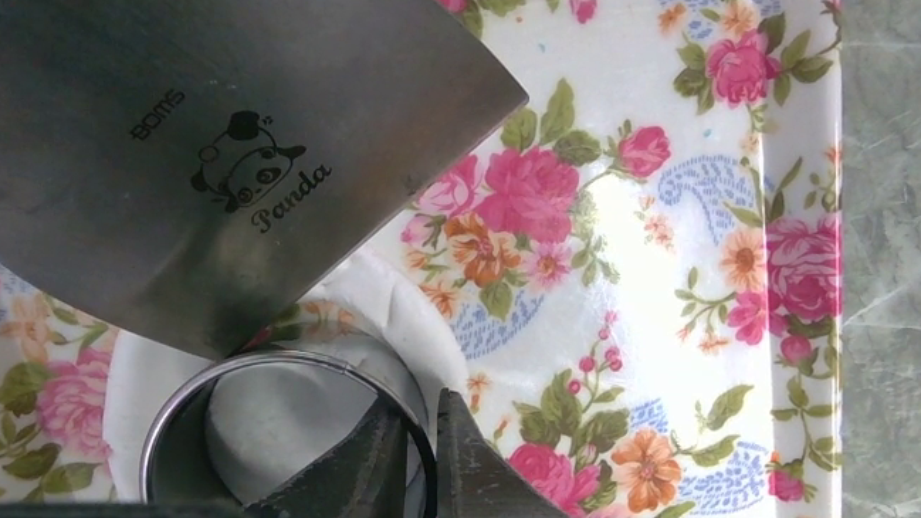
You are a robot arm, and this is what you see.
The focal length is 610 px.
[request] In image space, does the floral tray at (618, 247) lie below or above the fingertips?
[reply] Above
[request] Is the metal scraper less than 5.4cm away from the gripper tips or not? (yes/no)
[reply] No
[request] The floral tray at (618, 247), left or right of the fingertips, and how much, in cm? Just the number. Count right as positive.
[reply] 4.9
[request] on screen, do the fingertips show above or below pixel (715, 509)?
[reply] Above
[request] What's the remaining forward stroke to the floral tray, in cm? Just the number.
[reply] 3.6
